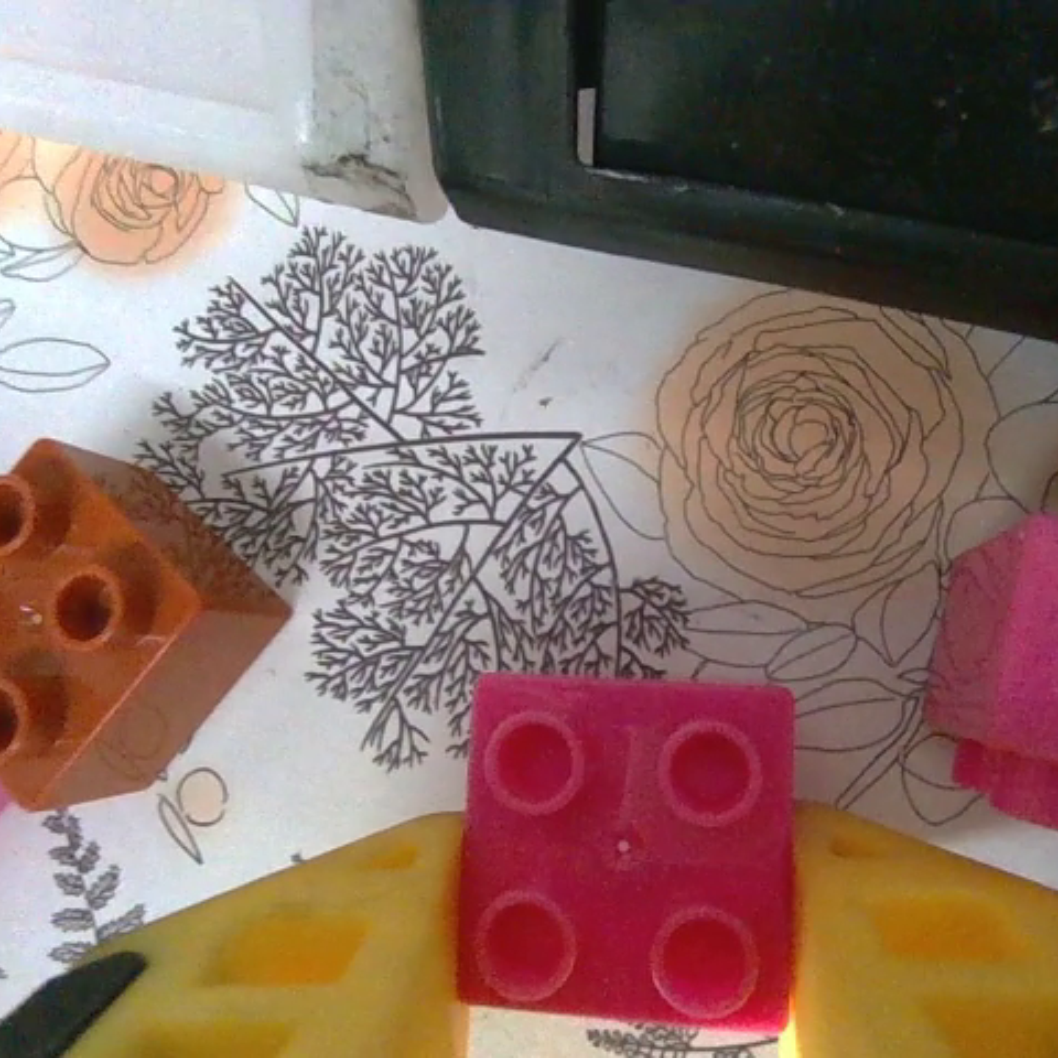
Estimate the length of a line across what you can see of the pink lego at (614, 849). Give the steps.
Physical span: about 3.2 cm
Opposite edges: (464, 841), (792, 860)
Span in the image = sqrt((792 - 464)^2 + (860 - 841)^2) = 329 px
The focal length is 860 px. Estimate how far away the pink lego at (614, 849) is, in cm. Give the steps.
Distance = focal length * physical span / span in the image = 860 * 3.2 / 329 = 8.4 cm
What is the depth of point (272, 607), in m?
0.11
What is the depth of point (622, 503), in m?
0.11
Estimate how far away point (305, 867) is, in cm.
7.8
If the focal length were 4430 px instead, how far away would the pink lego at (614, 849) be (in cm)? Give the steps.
Distance = focal length * physical span / span in the image = 4430 * 3.2 / 329 = 43.1 cm
